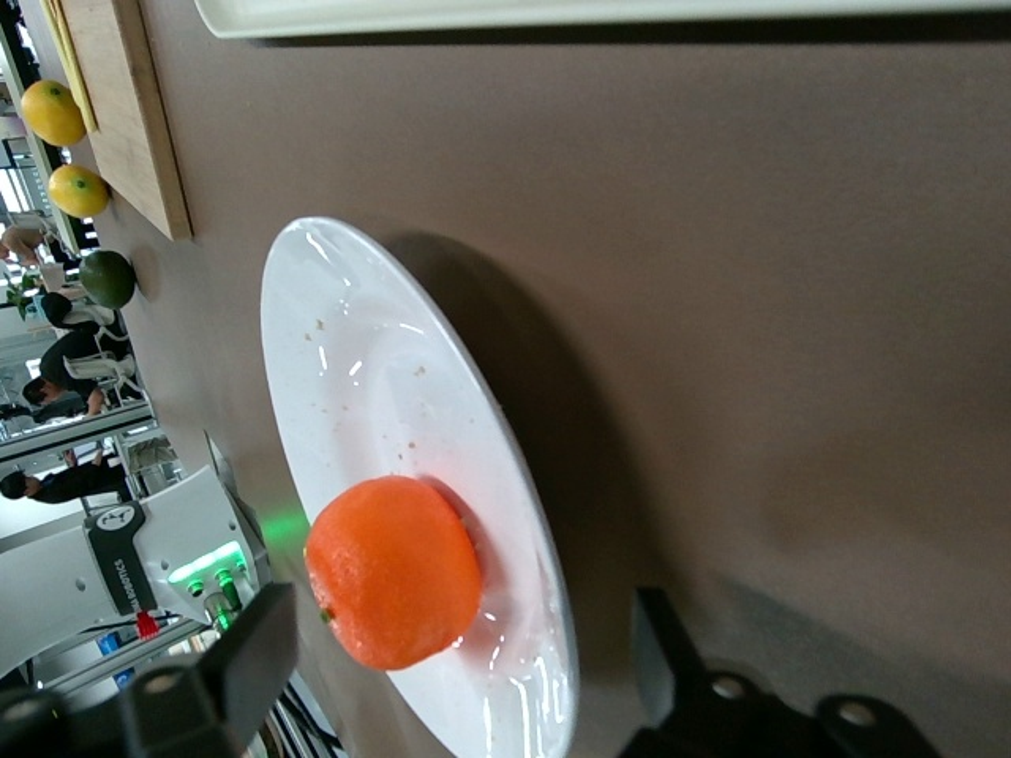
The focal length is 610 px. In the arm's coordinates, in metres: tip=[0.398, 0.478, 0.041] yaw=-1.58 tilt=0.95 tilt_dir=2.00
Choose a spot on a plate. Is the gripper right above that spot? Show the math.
Plate: at (381, 394)
Spot straight below the gripper: (592, 529)
Error right in the picture: about -0.111 m
Error up in the picture: about 0.007 m
Picture right, in the arm's axes = (cos(yaw), sin(yaw)) = (cos(-1.58), sin(-1.58)) = (-0.009, -1.000)
Picture up, in the arm's axes = (-sin(yaw), cos(yaw)) = (1.000, -0.009)
Move = error right * picture right + error up * picture up = -0.111 * (-0.009, -1.000) + 0.007 * (1.000, -0.009) = (0.008, 0.111) m
Target = tip + move = (0.398, 0.478) + (0.008, 0.111) = (0.406, 0.589) m
Distance to move = sqrt(0.008^2 + 0.111^2) = 0.111 m
Lined up (within 0.02 m)? 0.111 >= 0.02, so no
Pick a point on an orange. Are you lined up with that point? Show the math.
Orange: at (390, 561)
Spot straight below the gripper: (592, 529)
Error right in the picture: about -0.051 m
Error up in the picture: about -0.023 m
Picture right, in the arm's axes = (cos(yaw), sin(yaw)) = (cos(-1.58), sin(-1.58)) = (-0.009, -1.000)
Picture up, in the arm's axes = (-sin(yaw), cos(yaw)) = (1.000, -0.009)
Move = error right * picture right + error up * picture up = -0.051 * (-0.009, -1.000) + (-0.023) * (1.000, -0.009) = (-0.023, 0.051) m
Target = tip + move = (0.398, 0.478) + (-0.023, 0.051) = (0.375, 0.529) m
Distance to move = sqrt((-0.023)^2 + 0.051^2) = 0.056 m
Lined up (within 0.02 m)? 0.056 >= 0.02, so no
